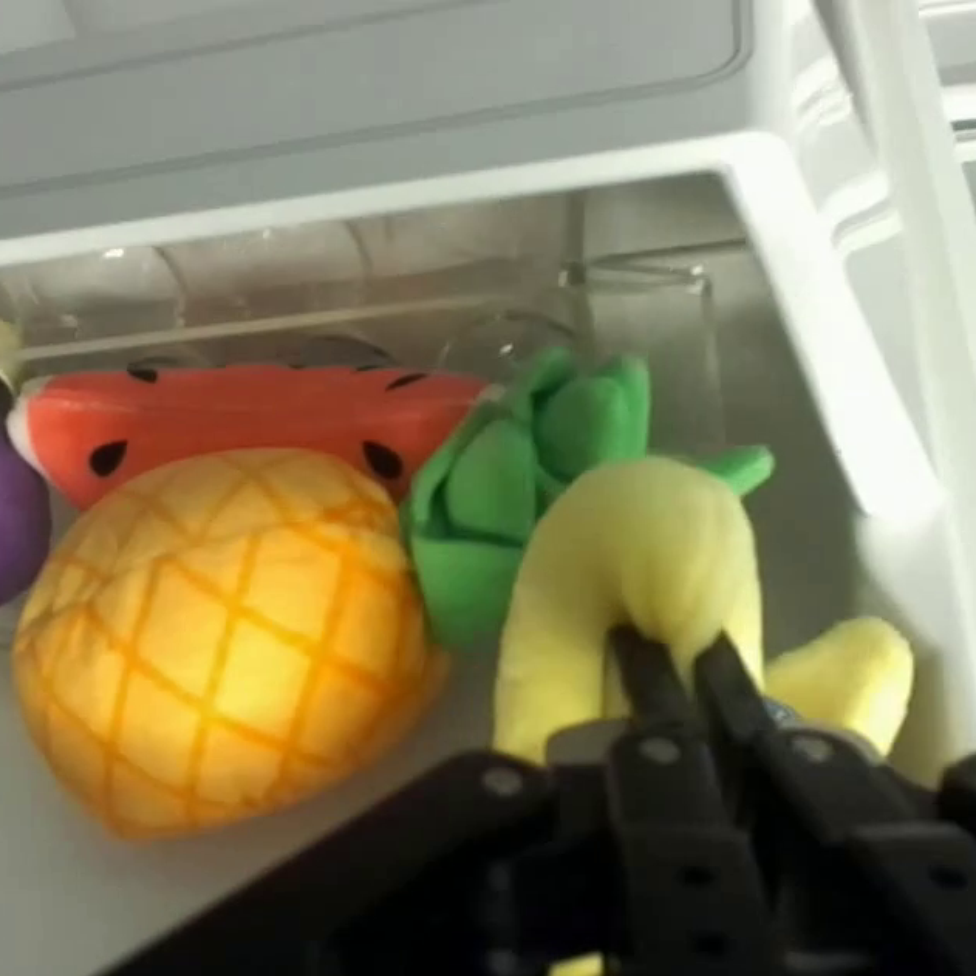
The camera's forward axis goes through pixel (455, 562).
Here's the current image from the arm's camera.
I need the 3D location of the orange plush pineapple in the camera's coordinate frame (x right, y down, z forward). What is it in meters? (-0.045, 0.019, 0.227)
